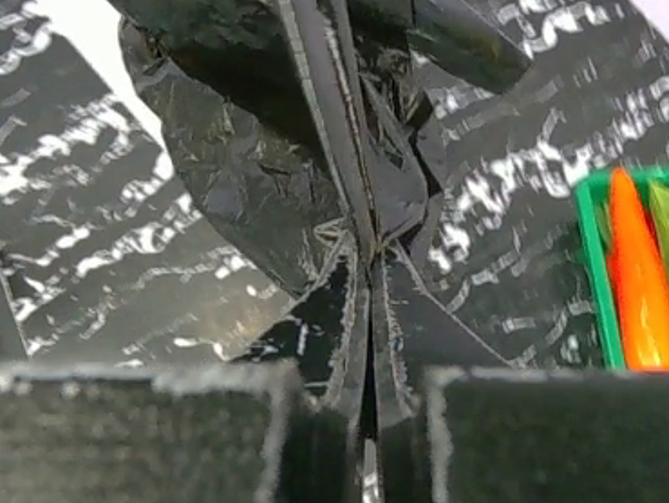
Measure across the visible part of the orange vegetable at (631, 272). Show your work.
Physical size ≈ 3.8 cm
Opposite edges: (614, 275), (662, 267)
Size in pixels = √((662 − 614)² + (275 − 267)²) = 49 px
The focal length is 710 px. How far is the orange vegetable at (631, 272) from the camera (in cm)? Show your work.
Depth = focal length × physical size ÷ size in pixels = 710 × 3.8 ÷ 49 = 55.1 cm
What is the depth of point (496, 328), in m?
0.62
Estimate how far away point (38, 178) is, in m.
0.70
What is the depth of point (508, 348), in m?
0.62
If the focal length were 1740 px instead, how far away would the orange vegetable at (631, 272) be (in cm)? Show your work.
Depth = focal length × physical size ÷ size in pixels = 1740 × 3.8 ÷ 49 = 134.9 cm
